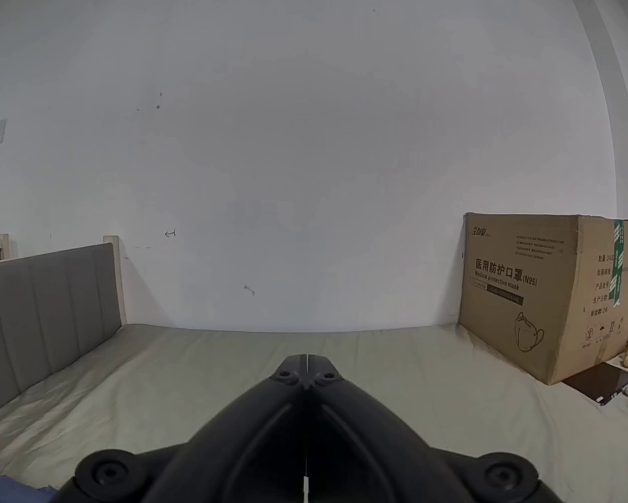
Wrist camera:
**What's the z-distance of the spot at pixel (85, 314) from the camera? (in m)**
~0.792 m

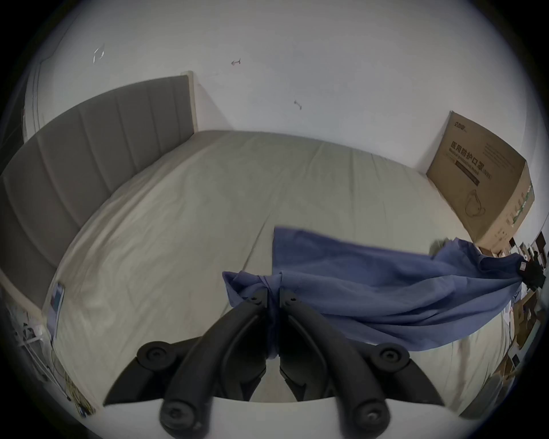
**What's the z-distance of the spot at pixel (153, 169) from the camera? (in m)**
~0.475 m

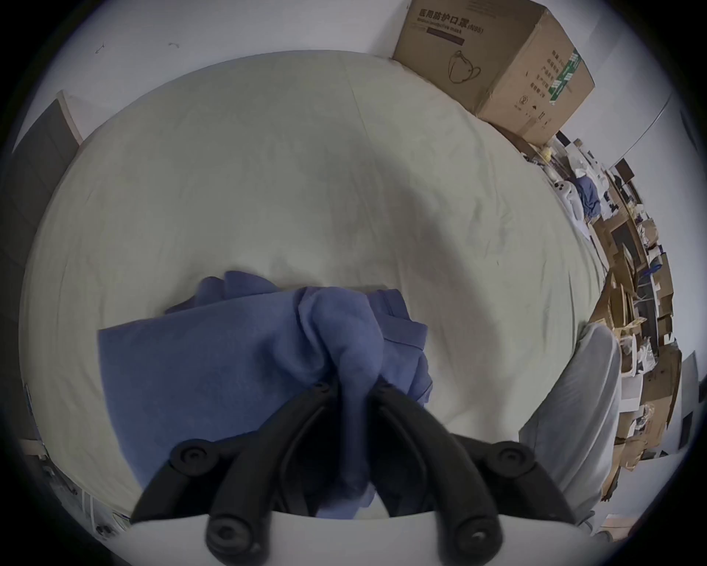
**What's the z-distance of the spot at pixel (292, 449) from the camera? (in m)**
~0.051 m

